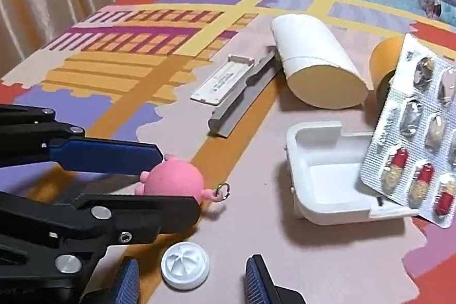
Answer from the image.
[request] From the camera, how far is the pill blister pack, in inches? Just the number.
[reply] 5.1
[request] Range to the white tray, in inches? Just the number.
[reply] 6.0
[request] How wide is the small white cap, for grasping purposes, in inches? Just the number.
[reply] 0.8
[request] What distance separates the small white cap from the camera, in inches? Just the number.
[reply] 5.2
